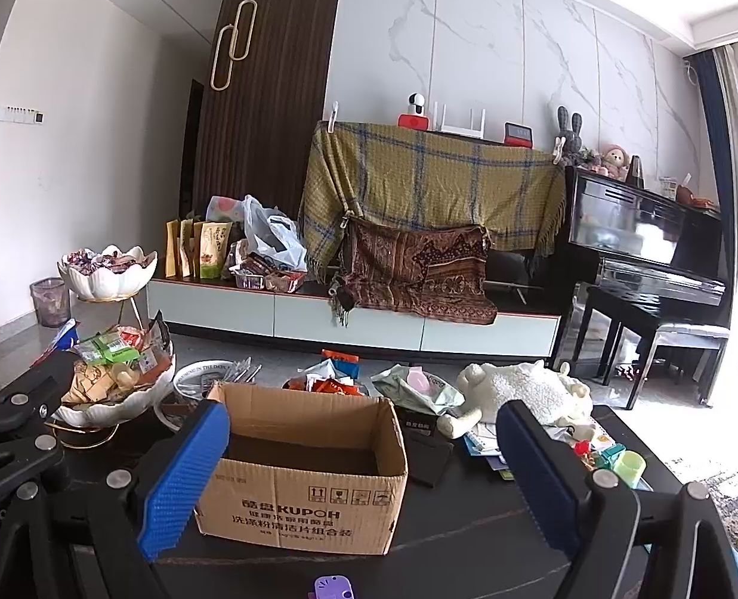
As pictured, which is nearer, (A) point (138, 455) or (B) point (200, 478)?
(B) point (200, 478)

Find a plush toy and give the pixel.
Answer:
[528,391]

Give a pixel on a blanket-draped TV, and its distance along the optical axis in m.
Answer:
(425, 190), 1.643 m

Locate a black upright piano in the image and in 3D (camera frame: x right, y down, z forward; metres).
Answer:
(647, 243), at (1.593, -0.316, 1.634)

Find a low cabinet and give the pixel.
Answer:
(349, 325)

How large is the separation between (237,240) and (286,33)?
1.171 metres

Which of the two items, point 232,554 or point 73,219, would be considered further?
point 73,219

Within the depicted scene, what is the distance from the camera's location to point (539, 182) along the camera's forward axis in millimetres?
1624

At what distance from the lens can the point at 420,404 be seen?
584mm

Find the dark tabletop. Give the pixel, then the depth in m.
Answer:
[449, 576], 0.342 m

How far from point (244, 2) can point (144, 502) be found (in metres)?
2.247

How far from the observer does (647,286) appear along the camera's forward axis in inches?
56.27

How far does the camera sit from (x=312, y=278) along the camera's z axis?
170.8cm

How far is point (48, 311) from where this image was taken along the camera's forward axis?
64.84 inches

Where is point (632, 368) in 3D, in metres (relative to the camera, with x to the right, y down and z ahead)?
(1.660, 0.434, 1.850)

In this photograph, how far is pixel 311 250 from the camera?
1685 mm

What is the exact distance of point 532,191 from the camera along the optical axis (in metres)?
1.634

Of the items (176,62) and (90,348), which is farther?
(176,62)

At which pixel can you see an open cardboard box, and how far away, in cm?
(306, 481), 32.3 cm

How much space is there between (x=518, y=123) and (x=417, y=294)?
1102 mm

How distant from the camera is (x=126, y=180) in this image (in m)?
2.594

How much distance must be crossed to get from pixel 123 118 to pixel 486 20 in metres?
2.846

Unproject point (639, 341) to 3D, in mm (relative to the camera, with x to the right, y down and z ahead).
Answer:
(1944, 307, 2102)
